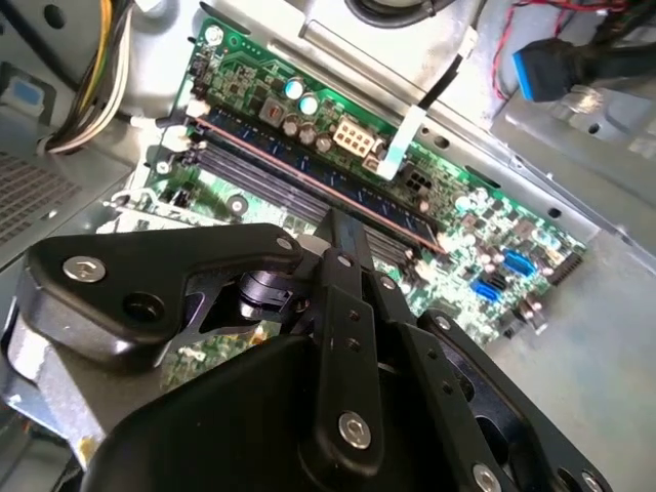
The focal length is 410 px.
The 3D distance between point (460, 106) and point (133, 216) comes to 181 mm.
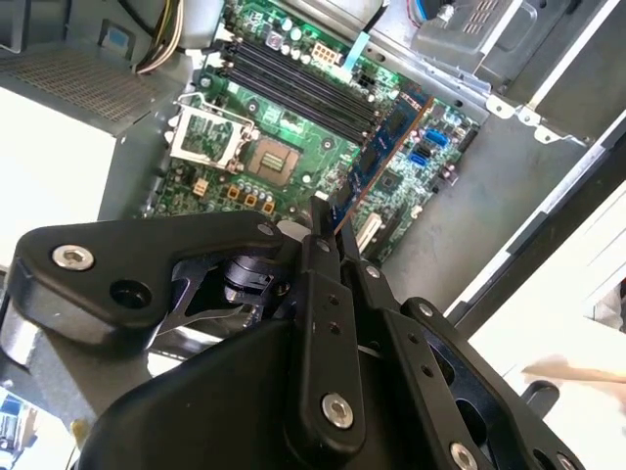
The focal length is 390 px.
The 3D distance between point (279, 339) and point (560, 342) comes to 846 mm.
